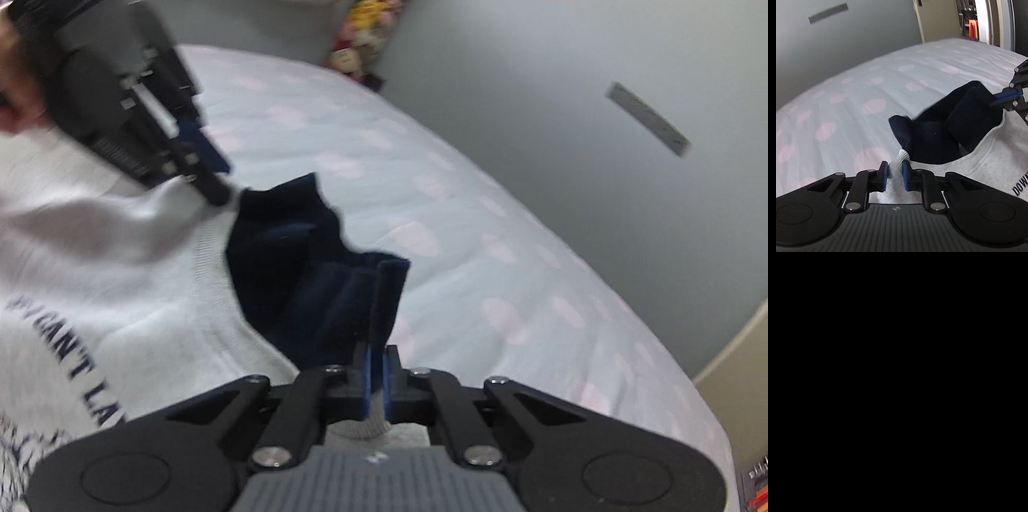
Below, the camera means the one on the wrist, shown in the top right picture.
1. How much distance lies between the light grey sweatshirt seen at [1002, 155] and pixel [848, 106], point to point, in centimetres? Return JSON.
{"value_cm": 39.5}
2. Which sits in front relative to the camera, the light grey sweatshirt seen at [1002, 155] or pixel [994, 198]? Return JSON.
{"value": "pixel [994, 198]"}
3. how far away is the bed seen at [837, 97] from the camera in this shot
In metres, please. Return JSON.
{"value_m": 0.482}
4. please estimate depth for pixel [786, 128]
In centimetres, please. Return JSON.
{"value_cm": 40.5}
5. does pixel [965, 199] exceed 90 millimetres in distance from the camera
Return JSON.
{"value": false}
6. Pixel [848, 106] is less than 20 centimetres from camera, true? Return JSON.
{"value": false}
